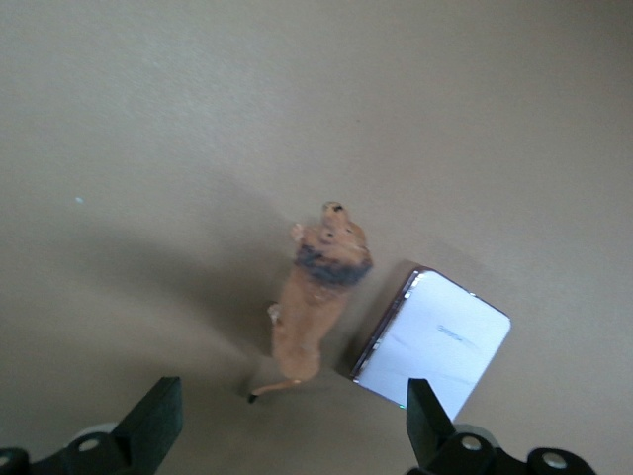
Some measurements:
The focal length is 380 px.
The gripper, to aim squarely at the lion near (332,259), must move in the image up.
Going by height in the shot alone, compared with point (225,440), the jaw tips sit higher.
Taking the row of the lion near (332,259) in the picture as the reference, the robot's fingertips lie below it.
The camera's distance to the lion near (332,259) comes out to 16cm.
